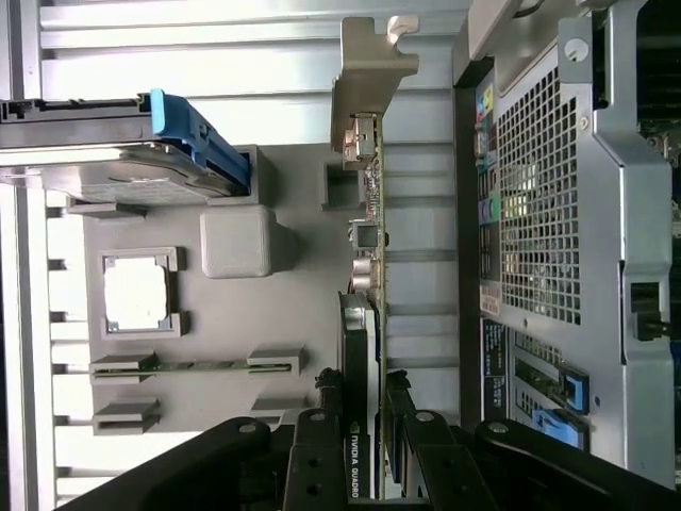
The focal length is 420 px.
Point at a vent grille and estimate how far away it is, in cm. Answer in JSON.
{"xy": [537, 133], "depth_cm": 20.2}
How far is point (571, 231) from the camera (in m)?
0.171
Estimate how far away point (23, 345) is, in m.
0.322
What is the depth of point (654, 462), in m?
0.141
